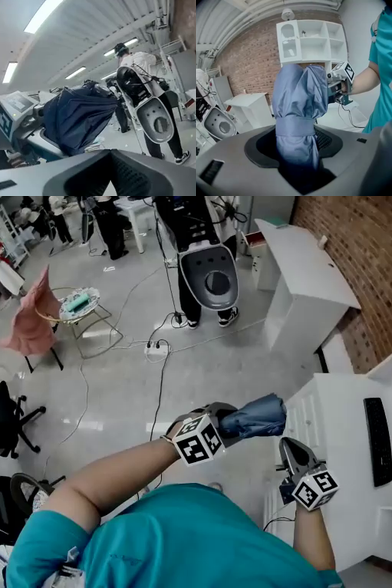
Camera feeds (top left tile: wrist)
Q: Camera-to-pixel (x=122, y=11) range?
A: 2.07 m
Q: Give me the range from the camera to pixel (x=78, y=65).
A: 4.27 m
Q: What depth does the camera see pixel (x=170, y=15) at?
A: 1.93 m
Q: Depth check: is pixel (x=194, y=135) in front of pixel (x=143, y=39) from the camera's point of view? Reply YES or NO.
A: YES
Q: camera to pixel (x=102, y=25) distance pls
A: 2.46 m
Q: Give me the range from the camera to pixel (x=32, y=11).
A: 1.45 m
Q: Find the distance between pixel (x=102, y=25) and pixel (x=122, y=11).
A: 0.62 m
